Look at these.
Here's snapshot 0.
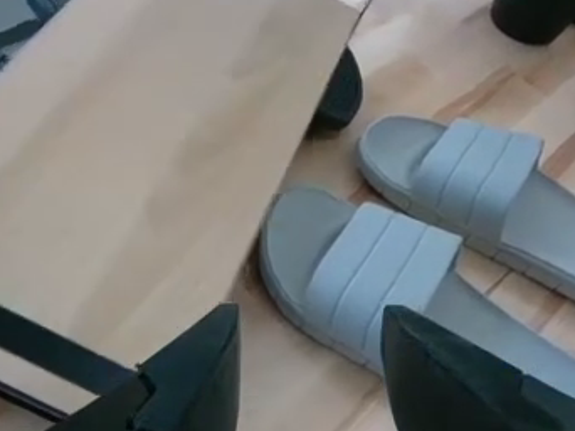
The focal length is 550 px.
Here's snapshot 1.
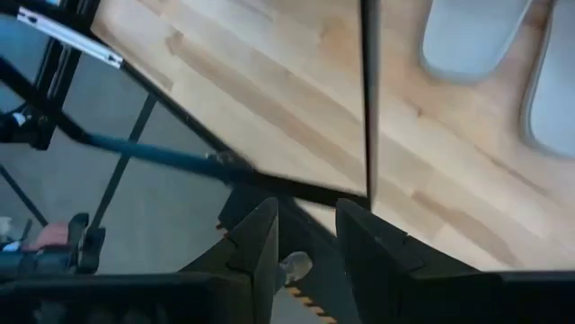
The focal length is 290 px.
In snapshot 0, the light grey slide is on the right.
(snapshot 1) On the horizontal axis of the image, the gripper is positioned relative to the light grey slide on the left.
